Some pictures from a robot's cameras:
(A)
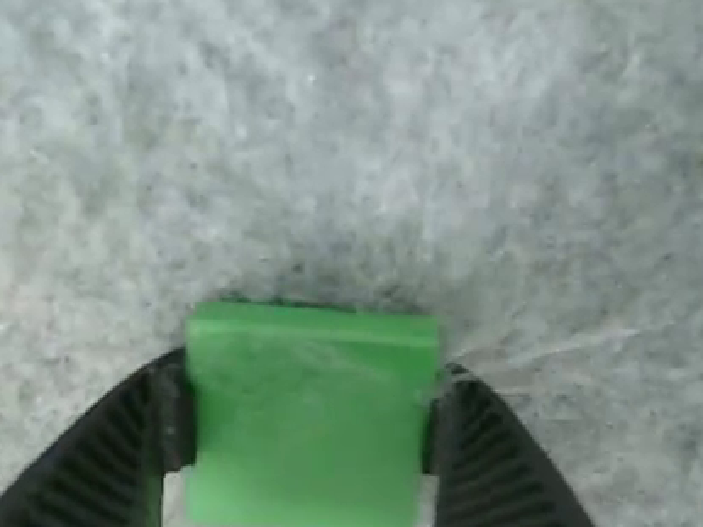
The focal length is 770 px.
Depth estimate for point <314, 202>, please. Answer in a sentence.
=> From the lens, point <314, 202> is about 0.107 m away.
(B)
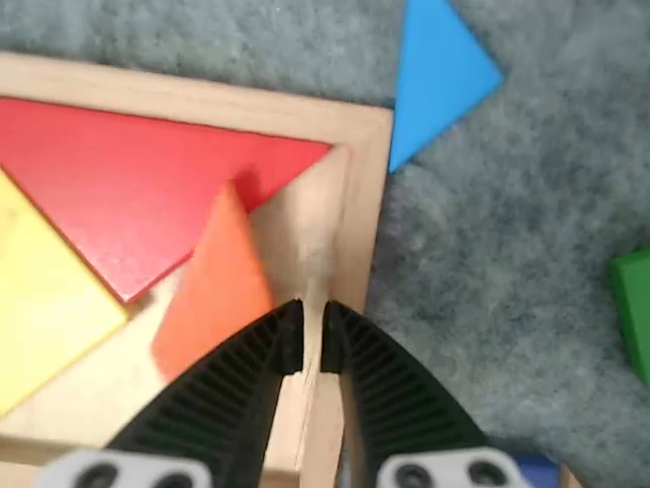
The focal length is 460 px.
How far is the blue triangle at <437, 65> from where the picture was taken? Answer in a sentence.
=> The estimated depth of the blue triangle at <437, 65> from the camera is 0.110 m.
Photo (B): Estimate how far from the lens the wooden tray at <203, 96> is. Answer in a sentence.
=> The depth of the wooden tray at <203, 96> is 0.113 m.
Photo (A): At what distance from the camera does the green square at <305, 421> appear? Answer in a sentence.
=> From the lens, the green square at <305, 421> is about 0.108 m away.
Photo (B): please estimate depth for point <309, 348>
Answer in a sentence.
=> The picture puts point <309, 348> at a depth of 0.132 m.
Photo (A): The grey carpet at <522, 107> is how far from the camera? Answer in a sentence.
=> The grey carpet at <522, 107> sits 0.106 m from the camera.
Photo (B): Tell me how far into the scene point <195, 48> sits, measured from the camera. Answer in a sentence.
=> The camera is separated from point <195, 48> by 0.120 m.
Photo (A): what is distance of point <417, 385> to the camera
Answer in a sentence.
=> The picture puts point <417, 385> at a depth of 0.107 m.
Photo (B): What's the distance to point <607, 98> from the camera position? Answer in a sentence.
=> Point <607, 98> sits 0.117 m from the camera.
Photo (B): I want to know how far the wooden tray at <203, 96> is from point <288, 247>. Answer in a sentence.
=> A string stretched from the wooden tray at <203, 96> to point <288, 247> would measure 0.044 m.
